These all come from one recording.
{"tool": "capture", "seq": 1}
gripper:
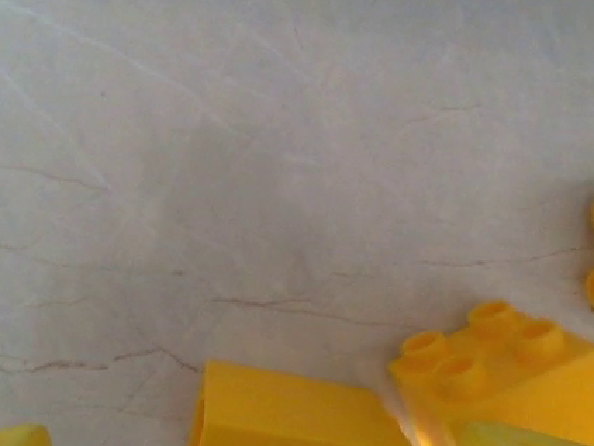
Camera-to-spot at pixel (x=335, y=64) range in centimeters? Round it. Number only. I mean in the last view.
12

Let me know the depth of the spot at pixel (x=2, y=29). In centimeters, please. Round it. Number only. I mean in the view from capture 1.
11

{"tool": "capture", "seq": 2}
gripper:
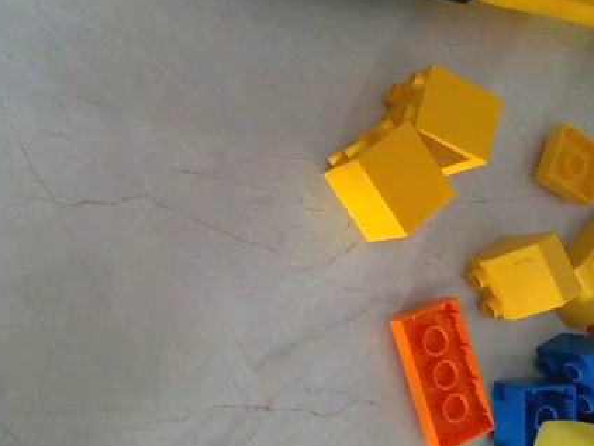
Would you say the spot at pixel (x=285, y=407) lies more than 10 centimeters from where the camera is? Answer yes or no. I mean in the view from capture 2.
Yes.

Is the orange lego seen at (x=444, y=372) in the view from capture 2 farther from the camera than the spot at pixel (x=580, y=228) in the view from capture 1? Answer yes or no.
Yes.

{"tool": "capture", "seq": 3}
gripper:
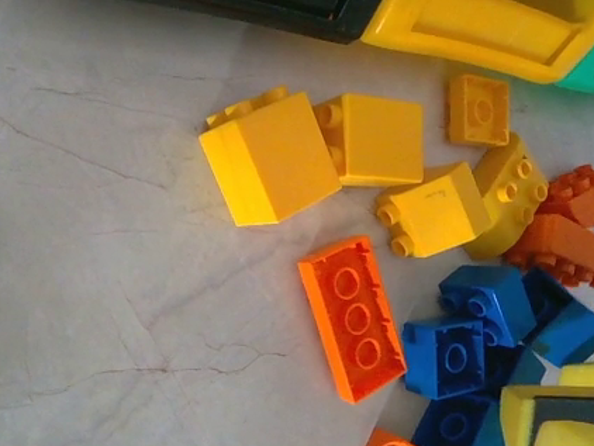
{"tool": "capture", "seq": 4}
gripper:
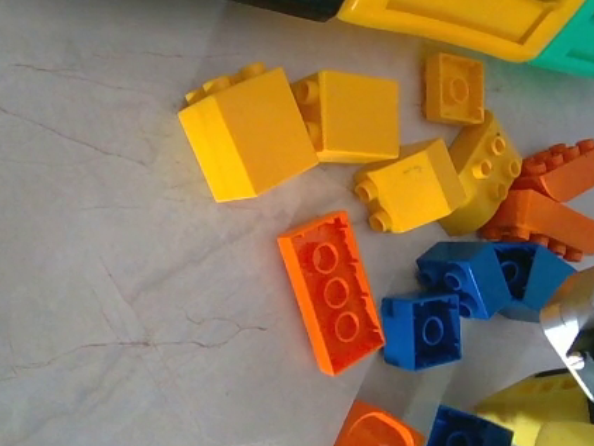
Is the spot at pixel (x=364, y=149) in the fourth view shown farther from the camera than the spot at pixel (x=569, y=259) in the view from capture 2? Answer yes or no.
No.

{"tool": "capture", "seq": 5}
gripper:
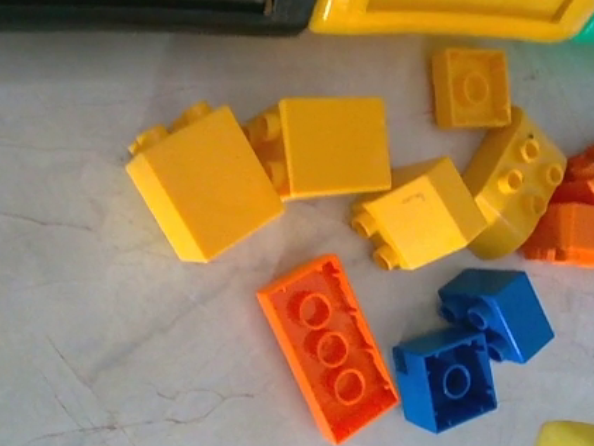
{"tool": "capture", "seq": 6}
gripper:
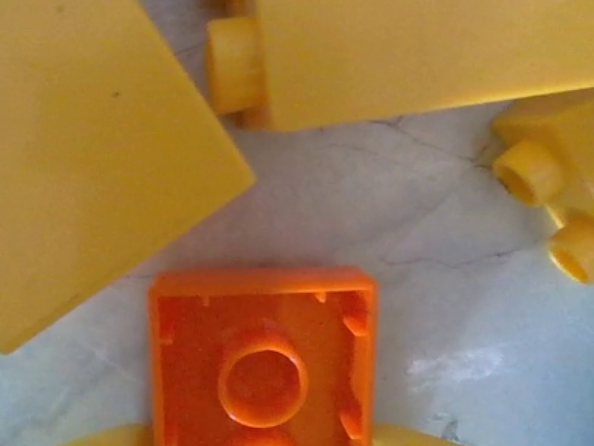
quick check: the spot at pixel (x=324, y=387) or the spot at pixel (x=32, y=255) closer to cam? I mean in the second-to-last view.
spot at pixel (x=32, y=255)

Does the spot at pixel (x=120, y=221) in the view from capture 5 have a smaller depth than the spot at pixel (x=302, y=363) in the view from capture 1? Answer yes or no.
No.

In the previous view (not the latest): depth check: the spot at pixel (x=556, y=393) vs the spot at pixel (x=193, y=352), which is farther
spot at pixel (x=556, y=393)

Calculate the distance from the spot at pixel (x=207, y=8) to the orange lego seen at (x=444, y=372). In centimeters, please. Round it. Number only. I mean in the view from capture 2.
19

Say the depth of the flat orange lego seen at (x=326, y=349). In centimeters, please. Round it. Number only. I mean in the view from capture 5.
21

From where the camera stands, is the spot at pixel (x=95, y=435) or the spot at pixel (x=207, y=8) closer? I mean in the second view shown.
spot at pixel (x=95, y=435)

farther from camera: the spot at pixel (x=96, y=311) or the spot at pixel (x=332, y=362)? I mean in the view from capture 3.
spot at pixel (x=332, y=362)

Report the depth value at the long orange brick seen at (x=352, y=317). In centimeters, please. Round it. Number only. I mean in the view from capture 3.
24

